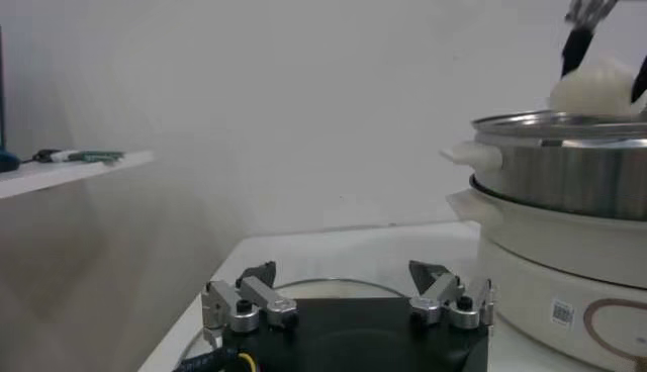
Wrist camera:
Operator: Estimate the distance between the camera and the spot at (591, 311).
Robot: Roughly 10.9 inches from the viewpoint.
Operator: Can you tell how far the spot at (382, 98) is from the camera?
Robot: I'd estimate 25.6 inches.
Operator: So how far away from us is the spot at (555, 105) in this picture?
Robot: Looks like 13.4 inches.
